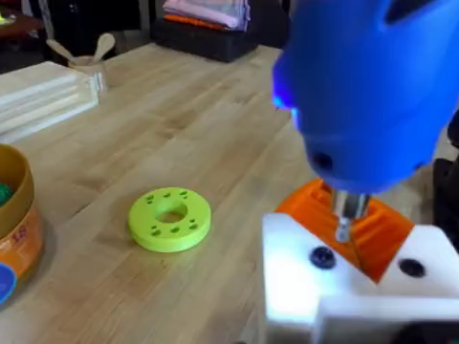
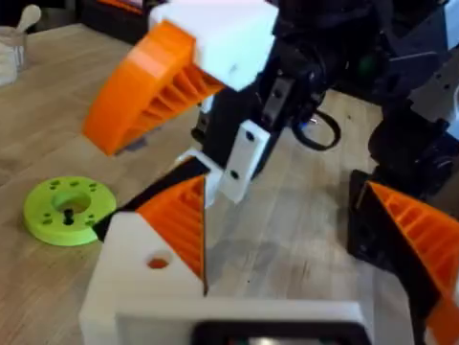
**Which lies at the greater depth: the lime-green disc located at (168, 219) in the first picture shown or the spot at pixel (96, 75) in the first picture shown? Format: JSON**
{"result": "spot at pixel (96, 75) in the first picture shown"}

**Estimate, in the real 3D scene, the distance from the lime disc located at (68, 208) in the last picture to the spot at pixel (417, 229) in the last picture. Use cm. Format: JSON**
{"result_cm": 33.5}

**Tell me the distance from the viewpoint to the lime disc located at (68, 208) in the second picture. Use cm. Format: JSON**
{"result_cm": 36.5}

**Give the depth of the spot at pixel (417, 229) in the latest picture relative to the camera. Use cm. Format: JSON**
{"result_cm": 13.8}

